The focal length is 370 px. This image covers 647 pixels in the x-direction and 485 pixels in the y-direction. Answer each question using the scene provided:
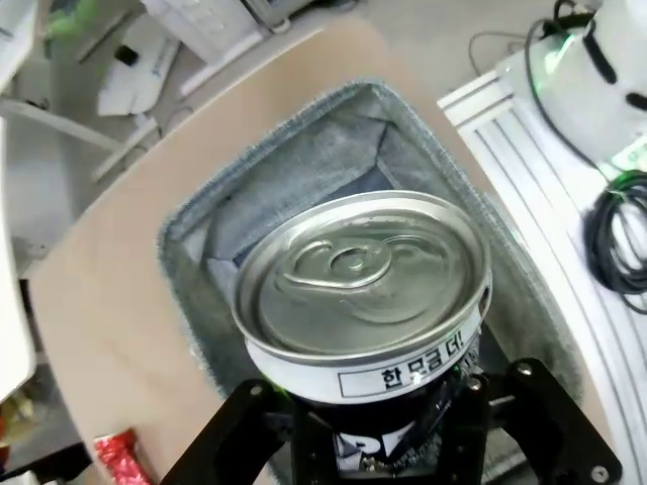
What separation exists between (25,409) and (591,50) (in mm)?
2674

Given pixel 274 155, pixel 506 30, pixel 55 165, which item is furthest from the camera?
pixel 55 165

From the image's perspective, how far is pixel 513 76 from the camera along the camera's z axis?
0.40 meters

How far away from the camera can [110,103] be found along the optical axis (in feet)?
4.86

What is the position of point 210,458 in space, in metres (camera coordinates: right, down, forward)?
(-0.029, 0.054, 0.081)

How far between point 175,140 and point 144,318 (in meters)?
0.20

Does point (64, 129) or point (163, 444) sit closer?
point (163, 444)

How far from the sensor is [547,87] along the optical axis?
37.0cm

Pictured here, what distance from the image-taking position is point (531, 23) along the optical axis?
102.2 centimetres

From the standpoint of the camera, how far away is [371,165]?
0.994 ft

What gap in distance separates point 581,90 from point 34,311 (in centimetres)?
78.5

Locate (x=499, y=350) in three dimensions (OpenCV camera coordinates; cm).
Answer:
(14.2, 8.3, 26.5)

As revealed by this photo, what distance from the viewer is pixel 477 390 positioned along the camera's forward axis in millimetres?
90

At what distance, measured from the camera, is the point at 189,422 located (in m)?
0.34

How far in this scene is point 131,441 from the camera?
356mm

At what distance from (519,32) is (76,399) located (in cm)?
159.1

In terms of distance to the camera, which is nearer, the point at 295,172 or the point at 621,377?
the point at 295,172

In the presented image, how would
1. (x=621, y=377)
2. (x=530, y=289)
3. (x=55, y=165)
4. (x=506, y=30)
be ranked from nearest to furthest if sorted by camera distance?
(x=530, y=289), (x=621, y=377), (x=506, y=30), (x=55, y=165)

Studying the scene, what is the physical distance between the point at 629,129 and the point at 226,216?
421 millimetres

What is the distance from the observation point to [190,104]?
1.41 m

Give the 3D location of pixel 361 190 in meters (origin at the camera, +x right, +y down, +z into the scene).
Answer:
(0.032, -0.049, 0.305)

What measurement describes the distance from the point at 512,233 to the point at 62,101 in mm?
2473

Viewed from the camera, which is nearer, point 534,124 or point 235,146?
point 235,146
